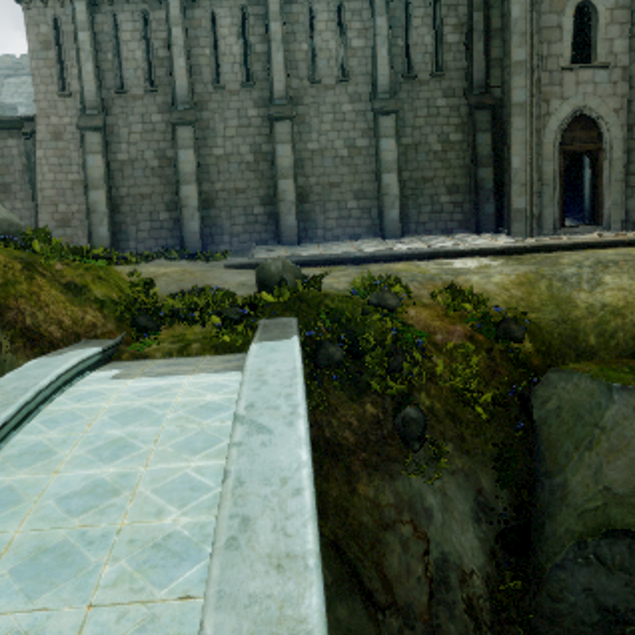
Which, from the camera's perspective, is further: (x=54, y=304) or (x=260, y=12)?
(x=260, y=12)

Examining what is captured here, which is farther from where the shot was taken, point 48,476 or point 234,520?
point 48,476

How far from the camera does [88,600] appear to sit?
15.1ft

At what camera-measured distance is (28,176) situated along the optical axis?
93.9 ft

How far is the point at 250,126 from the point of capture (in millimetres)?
20986

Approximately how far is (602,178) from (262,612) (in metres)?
19.6

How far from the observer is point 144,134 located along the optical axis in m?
20.8

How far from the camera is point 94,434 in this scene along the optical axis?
7065mm

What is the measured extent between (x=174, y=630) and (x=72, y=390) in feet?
16.9

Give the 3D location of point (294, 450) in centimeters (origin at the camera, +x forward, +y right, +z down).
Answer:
(572, -21, 114)

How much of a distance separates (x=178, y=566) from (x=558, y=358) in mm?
11027

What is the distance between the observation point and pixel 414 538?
37.8ft

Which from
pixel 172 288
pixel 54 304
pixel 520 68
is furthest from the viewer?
pixel 520 68

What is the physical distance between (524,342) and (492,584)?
196 inches

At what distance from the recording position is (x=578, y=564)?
1148 centimetres

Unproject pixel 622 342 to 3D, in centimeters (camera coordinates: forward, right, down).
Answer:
(1400, 656, 48)

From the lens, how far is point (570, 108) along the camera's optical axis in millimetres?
19331

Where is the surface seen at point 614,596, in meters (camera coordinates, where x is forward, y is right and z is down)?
(11.34, 4.99, 4.63)

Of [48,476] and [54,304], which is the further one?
[54,304]

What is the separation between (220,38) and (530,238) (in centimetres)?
1189

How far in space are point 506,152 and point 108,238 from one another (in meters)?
13.5

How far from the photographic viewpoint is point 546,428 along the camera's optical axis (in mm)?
12657

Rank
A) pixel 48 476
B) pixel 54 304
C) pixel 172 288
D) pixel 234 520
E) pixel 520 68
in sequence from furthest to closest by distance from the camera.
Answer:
pixel 520 68 → pixel 172 288 → pixel 54 304 → pixel 48 476 → pixel 234 520
